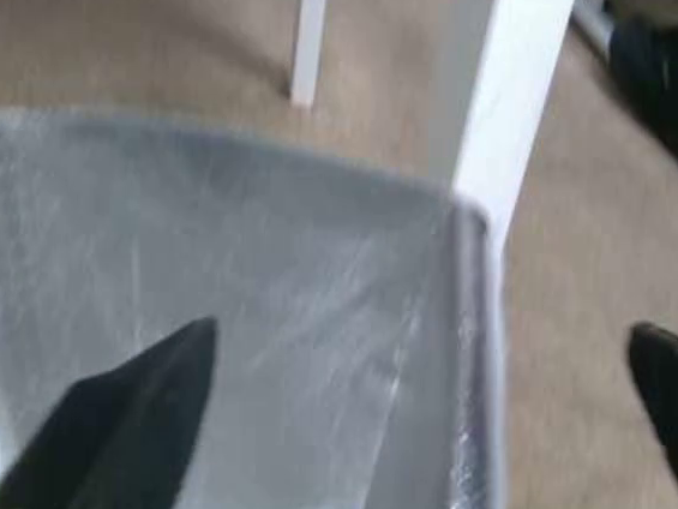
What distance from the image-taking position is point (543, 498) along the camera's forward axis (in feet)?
1.398

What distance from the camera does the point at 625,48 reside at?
39.87 inches

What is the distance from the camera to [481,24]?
0.655 feet

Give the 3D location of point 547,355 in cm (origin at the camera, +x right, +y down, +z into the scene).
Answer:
(19.8, 7.2, 53.8)

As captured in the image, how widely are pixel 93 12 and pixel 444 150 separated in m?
0.748

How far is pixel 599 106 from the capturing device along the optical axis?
973 millimetres

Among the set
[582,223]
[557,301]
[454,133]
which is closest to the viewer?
[454,133]

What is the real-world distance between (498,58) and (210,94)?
1.970 feet

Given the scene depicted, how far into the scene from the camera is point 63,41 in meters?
0.770

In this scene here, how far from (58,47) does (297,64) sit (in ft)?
0.962

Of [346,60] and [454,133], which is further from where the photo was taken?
[346,60]

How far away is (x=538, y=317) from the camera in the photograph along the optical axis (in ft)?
1.883

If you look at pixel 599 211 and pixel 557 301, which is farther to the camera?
pixel 599 211

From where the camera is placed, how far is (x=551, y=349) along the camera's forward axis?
1.788 feet

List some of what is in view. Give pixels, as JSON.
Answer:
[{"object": "bag", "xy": [299, 369]}]

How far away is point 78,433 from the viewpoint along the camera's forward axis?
89 mm

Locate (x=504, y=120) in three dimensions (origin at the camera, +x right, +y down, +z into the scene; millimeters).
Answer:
(59, -35, 209)

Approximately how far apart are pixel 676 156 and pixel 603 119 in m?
0.121
